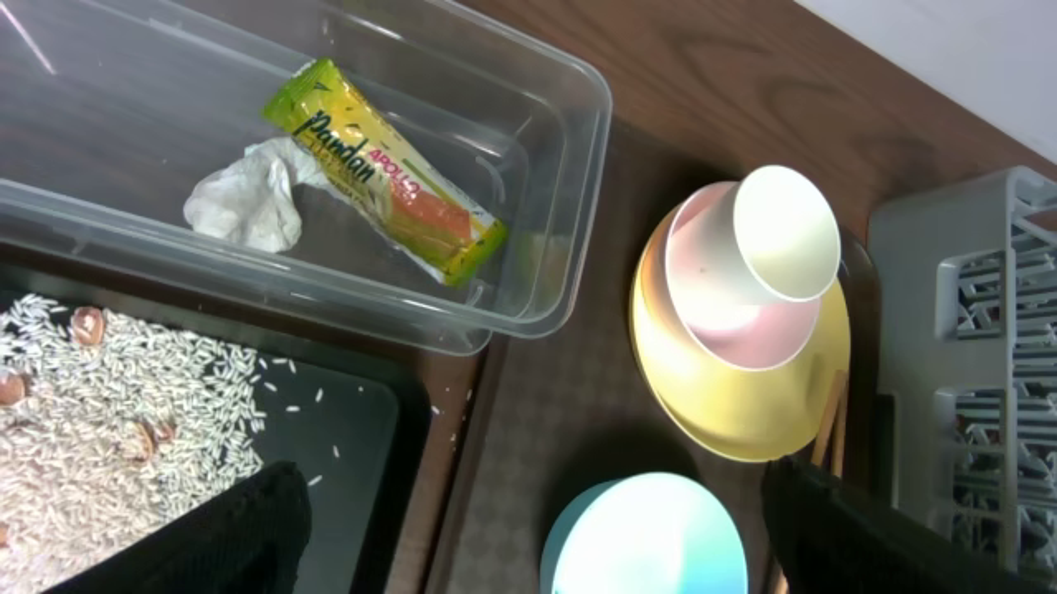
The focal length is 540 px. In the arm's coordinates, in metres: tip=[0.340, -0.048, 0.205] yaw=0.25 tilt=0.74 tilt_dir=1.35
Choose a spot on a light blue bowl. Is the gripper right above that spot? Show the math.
Light blue bowl: at (644, 538)
Going straight down, the gripper lands at: (380, 429)
Offset right in the picture ~ 0.156 m
Offset up in the picture ~ -0.066 m
Picture right, in the arm's axes = (cos(yaw), sin(yaw)) = (cos(0.25), sin(0.25)) = (0.969, 0.247)
Picture up, in the arm's axes = (-sin(yaw), cos(yaw)) = (-0.247, 0.969)
Move = offset right * picture right + offset up * picture up = 0.156 * (0.969, 0.247) + (-0.066) * (-0.247, 0.969) = (0.167, -0.025) m
Target = tip + move = (0.340, -0.048) + (0.167, -0.025) = (0.507, -0.073) m
Length of the move = sqrt(0.167**2 + (-0.025)**2) = 0.169 m
Lined up (within 0.02 m)? 0.169 >= 0.02, so no
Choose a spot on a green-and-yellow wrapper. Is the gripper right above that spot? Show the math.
Green-and-yellow wrapper: at (423, 213)
Going straight down, the gripper lands at: (380, 429)
Offset right in the picture ~ 0.013 m
Offset up in the picture ~ 0.116 m
Picture right, in the arm's axes = (cos(yaw), sin(yaw)) = (cos(0.25), sin(0.25)) = (0.969, 0.247)
Picture up, in the arm's axes = (-sin(yaw), cos(yaw)) = (-0.247, 0.969)
Move = offset right * picture right + offset up * picture up = 0.013 * (0.969, 0.247) + 0.116 * (-0.247, 0.969) = (-0.016, 0.116) m
Target = tip + move = (0.340, -0.048) + (-0.016, 0.116) = (0.324, 0.068) m
Length of the move = sqrt((-0.016)**2 + 0.116**2) = 0.117 m
Lined up (within 0.02 m)? 0.117 >= 0.02, so no
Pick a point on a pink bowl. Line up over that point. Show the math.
Pink bowl: at (753, 337)
Going straight down, the gripper lands at: (380, 429)
Offset right in the picture ~ 0.223 m
Offset up in the picture ~ 0.057 m
Picture right, in the arm's axes = (cos(yaw), sin(yaw)) = (cos(0.25), sin(0.25)) = (0.969, 0.247)
Picture up, in the arm's axes = (-sin(yaw), cos(yaw)) = (-0.247, 0.969)
Move = offset right * picture right + offset up * picture up = 0.223 * (0.969, 0.247) + 0.057 * (-0.247, 0.969) = (0.202, 0.110) m
Target = tip + move = (0.340, -0.048) + (0.202, 0.110) = (0.542, 0.062) m
Length of the move = sqrt(0.202**2 + 0.110**2) = 0.230 m
Lined up before the move (within 0.02 m)? 0.230 >= 0.02, so no
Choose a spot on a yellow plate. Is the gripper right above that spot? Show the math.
Yellow plate: at (747, 413)
Going straight down, the gripper lands at: (380, 429)
Offset right in the picture ~ 0.242 m
Offset up in the picture ~ 0.008 m
Picture right, in the arm's axes = (cos(yaw), sin(yaw)) = (cos(0.25), sin(0.25)) = (0.969, 0.247)
Picture up, in the arm's axes = (-sin(yaw), cos(yaw)) = (-0.247, 0.969)
Move = offset right * picture right + offset up * picture up = 0.242 * (0.969, 0.247) + 0.008 * (-0.247, 0.969) = (0.233, 0.068) m
Target = tip + move = (0.340, -0.048) + (0.233, 0.068) = (0.573, 0.020) m
Length of the move = sqrt(0.233**2 + 0.068**2) = 0.243 m
Lined up (within 0.02 m)? 0.243 >= 0.02, so no
